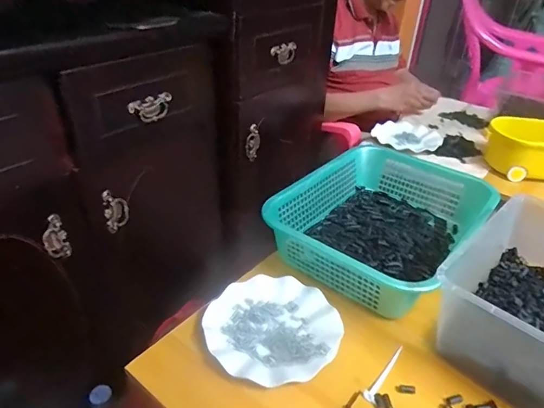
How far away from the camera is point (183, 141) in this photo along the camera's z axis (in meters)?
0.82

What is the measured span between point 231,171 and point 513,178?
676mm

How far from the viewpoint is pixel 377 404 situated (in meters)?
0.50

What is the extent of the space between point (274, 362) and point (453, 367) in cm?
23.9

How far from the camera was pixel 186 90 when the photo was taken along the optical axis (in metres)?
0.77

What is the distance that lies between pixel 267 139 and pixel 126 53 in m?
0.41

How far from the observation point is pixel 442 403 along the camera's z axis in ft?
1.65

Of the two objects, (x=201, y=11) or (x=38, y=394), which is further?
(x=38, y=394)

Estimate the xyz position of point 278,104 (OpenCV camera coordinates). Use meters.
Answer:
(0.015, -0.233, 0.968)

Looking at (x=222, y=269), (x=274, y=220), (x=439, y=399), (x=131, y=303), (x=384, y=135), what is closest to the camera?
(x=439, y=399)

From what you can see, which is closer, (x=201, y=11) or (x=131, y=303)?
(x=201, y=11)

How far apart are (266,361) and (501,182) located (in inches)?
30.29

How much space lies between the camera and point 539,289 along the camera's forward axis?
23.80 inches

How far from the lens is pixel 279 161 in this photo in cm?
104.5

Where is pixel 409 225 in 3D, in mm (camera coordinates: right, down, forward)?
(266, 41, 793)

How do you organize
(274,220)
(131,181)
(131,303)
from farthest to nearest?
(131,303) > (131,181) > (274,220)

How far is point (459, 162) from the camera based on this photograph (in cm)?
104.3

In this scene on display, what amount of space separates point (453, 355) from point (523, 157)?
0.63 meters

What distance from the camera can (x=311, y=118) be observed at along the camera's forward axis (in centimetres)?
109.8

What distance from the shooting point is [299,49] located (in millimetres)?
960

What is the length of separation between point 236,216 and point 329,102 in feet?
1.42

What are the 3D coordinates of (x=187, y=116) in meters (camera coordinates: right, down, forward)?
(-0.163, -0.170, 0.797)

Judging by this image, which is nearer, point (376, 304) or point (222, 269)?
point (376, 304)
